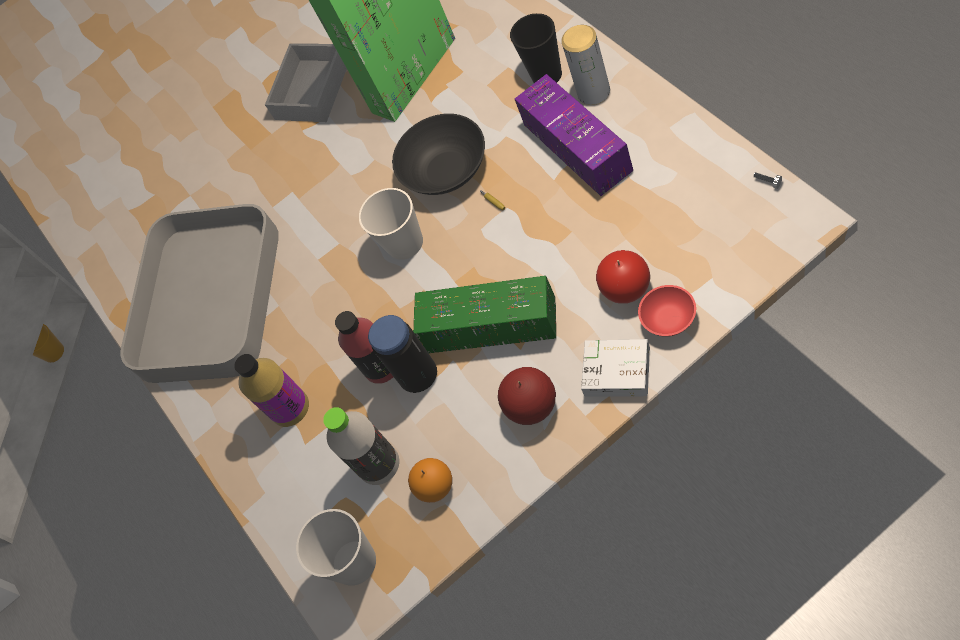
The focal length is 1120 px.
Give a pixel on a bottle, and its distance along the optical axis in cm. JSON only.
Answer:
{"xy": [361, 446], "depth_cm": 146.3}

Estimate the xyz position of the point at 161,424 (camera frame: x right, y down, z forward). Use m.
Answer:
(-0.728, 0.239, 2.555)

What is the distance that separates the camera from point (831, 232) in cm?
155.8

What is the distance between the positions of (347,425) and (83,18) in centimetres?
123.3

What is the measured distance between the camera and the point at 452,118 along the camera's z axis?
178.7cm

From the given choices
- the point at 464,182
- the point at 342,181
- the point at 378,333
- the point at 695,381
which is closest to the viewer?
the point at 378,333

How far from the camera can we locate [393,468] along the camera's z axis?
1553 millimetres

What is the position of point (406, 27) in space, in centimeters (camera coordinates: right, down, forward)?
(-11.8, -47.0, 179.9)

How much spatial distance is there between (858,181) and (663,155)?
853 mm

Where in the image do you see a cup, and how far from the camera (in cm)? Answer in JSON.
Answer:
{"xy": [335, 548], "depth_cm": 152.1}

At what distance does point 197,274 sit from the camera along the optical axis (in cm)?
182.7

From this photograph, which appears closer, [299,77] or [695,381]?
[299,77]

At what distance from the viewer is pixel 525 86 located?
1831mm

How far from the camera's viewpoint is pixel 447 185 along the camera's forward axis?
1.773 m

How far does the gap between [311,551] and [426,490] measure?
17.1cm

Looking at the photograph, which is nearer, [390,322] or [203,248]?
[390,322]

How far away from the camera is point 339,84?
1.941m

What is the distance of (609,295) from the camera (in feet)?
5.108

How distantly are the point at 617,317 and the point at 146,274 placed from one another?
0.776 metres
